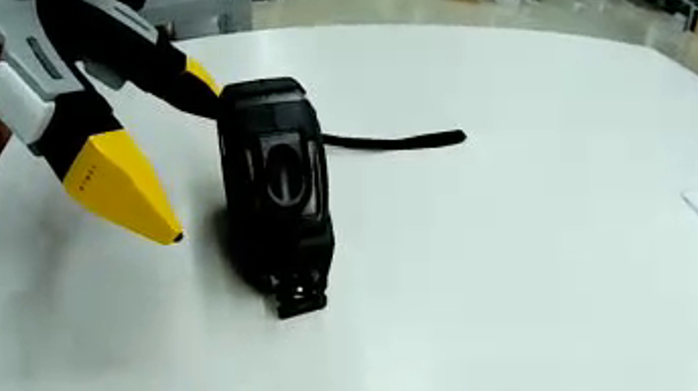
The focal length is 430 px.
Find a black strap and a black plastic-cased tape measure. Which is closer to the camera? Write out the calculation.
Black strap: pixel (443, 138), depth ≈ 32.9 cm
Black plastic-cased tape measure: pixel (272, 138), depth ≈ 17.7 cm
Comparison: 17.7 < 32.9
Answer: black plastic-cased tape measure
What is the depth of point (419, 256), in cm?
23.3
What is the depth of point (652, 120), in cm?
43.4
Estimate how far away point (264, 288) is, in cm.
20.8
